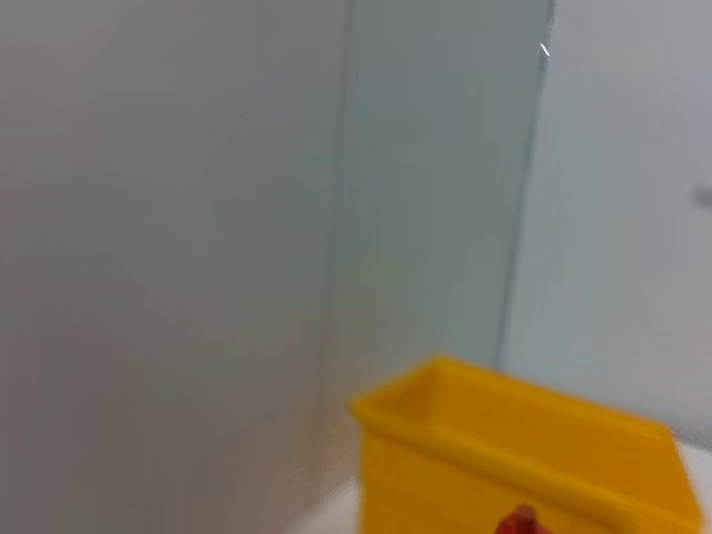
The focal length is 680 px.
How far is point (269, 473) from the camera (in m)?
0.483
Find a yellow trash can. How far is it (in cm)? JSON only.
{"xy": [523, 444], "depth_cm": 53.7}
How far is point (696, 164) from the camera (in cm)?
72.9
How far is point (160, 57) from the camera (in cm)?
33.8
